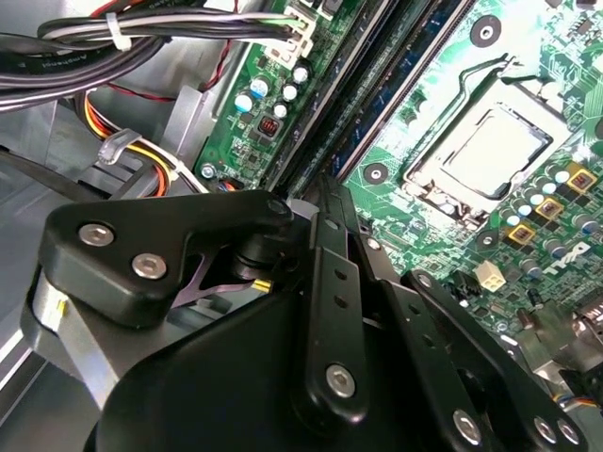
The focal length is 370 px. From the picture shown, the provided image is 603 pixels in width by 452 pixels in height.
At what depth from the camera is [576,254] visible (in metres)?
0.207

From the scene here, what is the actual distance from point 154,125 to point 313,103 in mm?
92

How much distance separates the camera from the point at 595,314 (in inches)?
8.73

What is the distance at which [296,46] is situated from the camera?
0.138 meters

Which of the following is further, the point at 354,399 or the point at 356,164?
the point at 356,164

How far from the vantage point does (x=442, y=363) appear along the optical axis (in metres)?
0.078

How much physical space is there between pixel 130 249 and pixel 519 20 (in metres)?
0.166

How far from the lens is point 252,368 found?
2.57 inches

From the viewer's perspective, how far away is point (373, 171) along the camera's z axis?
0.618 feet

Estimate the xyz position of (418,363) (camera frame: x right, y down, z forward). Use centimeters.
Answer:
(2.4, 2.8, 7.5)

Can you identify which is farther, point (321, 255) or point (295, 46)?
point (295, 46)

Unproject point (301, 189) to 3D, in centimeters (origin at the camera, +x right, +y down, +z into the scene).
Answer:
(0.1, -1.8, 19.6)

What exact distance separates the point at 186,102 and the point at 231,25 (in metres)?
0.074

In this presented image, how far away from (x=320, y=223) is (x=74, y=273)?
7.0cm

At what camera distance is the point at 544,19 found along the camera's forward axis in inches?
5.77

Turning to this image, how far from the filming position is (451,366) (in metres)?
0.079

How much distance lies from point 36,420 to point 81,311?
0.493 feet

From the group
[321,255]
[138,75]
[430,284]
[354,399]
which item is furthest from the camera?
[138,75]

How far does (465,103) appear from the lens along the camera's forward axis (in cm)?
16.5

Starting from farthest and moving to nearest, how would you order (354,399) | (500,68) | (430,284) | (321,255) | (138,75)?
1. (138,75)
2. (500,68)
3. (430,284)
4. (321,255)
5. (354,399)

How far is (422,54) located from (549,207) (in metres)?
0.103

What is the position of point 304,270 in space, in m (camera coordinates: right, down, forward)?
(0.001, 0.012, 0.096)

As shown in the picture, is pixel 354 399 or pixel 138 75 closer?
pixel 354 399
